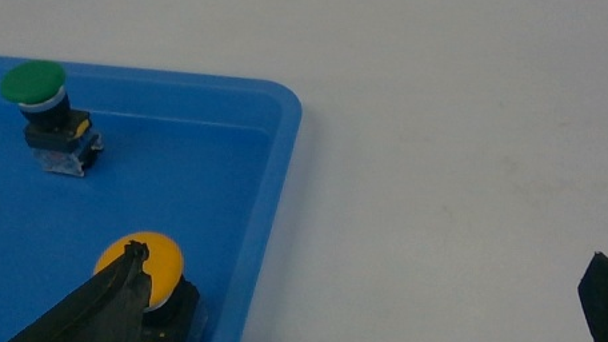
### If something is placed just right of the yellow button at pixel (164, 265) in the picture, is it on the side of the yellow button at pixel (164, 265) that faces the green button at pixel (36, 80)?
no

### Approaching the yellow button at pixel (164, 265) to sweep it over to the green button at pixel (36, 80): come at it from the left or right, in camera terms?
right

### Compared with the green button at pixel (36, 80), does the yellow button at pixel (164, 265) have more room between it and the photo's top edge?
yes

